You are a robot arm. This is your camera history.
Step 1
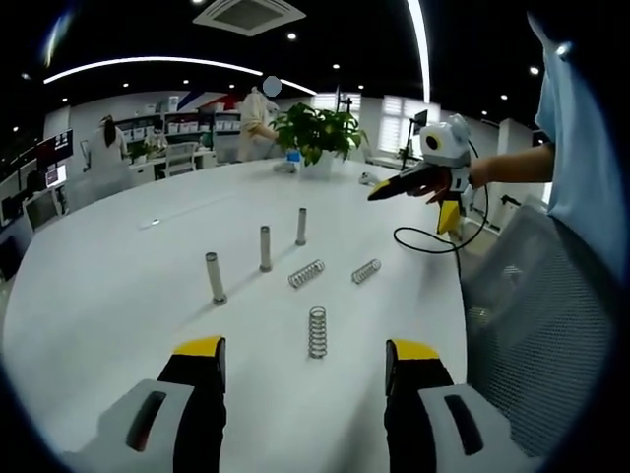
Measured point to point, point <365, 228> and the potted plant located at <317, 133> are 0.520 m apart.
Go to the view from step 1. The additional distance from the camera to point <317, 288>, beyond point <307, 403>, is 0.122 m.
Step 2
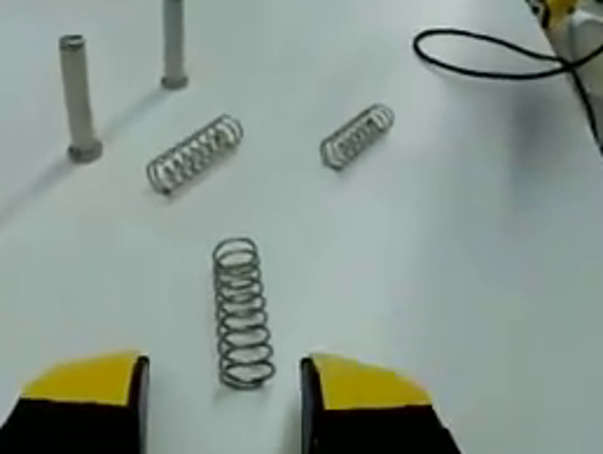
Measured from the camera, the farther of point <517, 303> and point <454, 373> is point <517, 303>.
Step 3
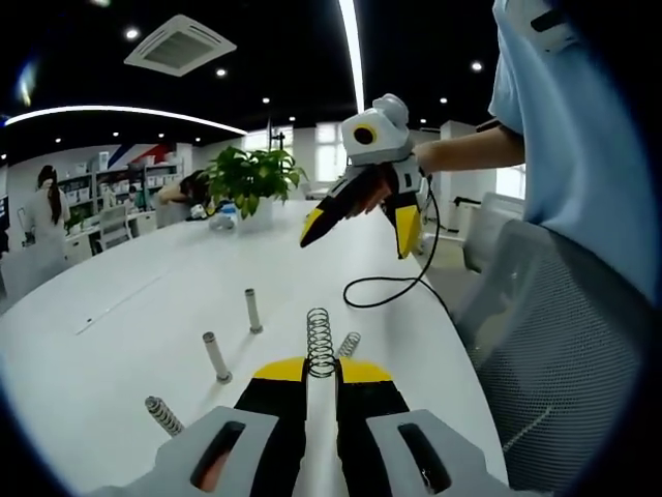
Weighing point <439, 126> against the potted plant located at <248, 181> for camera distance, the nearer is the potted plant located at <248, 181>.
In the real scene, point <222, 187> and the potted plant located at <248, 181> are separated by 0.104 m, point to point.
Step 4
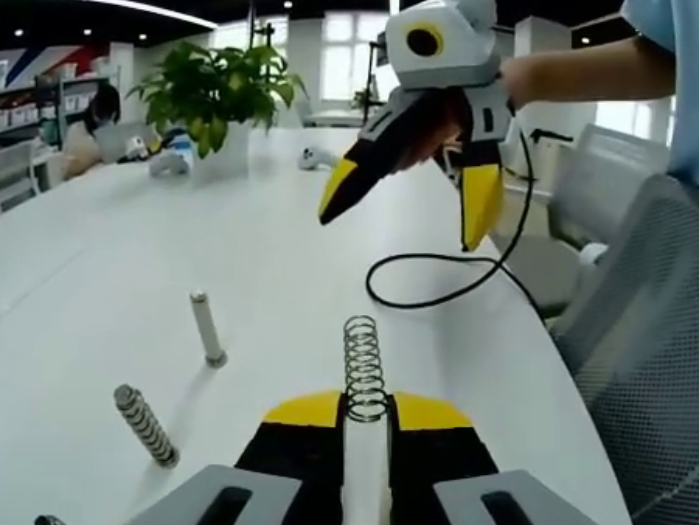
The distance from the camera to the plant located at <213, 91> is 0.576 m.
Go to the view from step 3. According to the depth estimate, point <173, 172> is 4.424 m from the camera.
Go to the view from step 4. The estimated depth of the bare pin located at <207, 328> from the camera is 0.201 m.
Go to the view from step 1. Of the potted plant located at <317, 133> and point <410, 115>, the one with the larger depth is point <410, 115>.
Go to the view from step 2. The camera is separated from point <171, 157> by 0.201 m.
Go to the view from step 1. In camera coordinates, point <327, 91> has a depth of 4.793 m.
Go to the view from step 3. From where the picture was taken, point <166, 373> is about 0.166 m away.
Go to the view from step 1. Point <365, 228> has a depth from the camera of 0.414 m.
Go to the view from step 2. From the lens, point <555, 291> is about 0.175 m away.
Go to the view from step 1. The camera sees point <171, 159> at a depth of 2.281 m.
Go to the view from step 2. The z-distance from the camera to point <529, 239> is 0.198 m.
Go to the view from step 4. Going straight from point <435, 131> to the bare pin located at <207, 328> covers 0.230 m.
